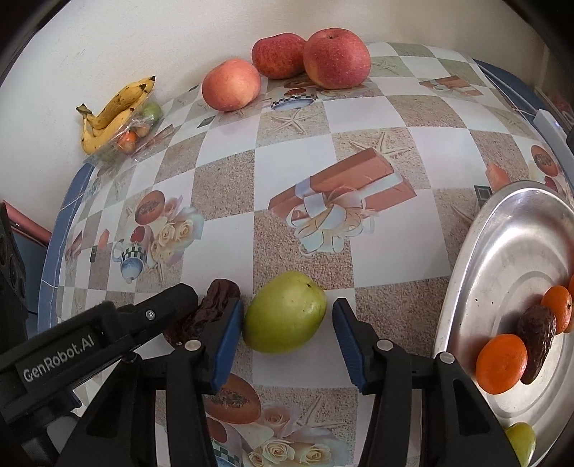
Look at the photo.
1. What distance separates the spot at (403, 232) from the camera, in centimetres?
12.9
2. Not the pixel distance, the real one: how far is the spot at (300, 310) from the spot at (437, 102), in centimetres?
23.6
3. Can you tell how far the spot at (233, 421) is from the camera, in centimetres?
11.5
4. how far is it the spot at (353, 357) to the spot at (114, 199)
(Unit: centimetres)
34.6
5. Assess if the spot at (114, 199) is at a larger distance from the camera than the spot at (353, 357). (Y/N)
Y
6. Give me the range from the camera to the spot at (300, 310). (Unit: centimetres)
10.5
